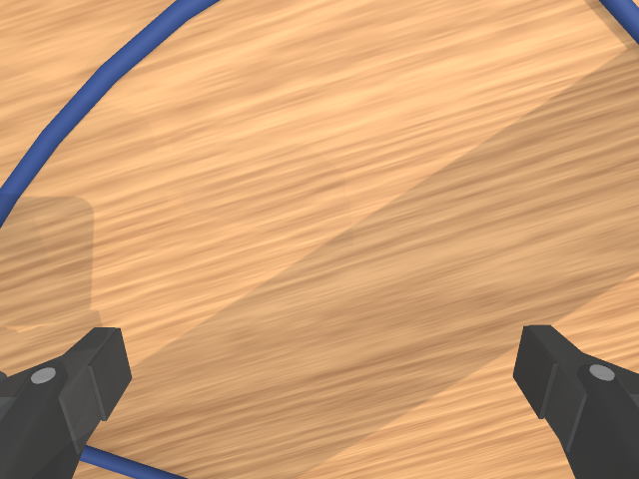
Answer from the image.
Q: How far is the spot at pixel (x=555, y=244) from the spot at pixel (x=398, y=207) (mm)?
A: 67 mm.
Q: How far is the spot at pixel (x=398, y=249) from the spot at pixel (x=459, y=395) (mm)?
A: 76 mm.
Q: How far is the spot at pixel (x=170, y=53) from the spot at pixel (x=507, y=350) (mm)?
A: 176 mm.
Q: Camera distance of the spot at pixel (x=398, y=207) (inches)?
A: 6.1 in.
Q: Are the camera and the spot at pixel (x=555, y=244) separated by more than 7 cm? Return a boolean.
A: True
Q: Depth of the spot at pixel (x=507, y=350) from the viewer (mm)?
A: 177 mm.
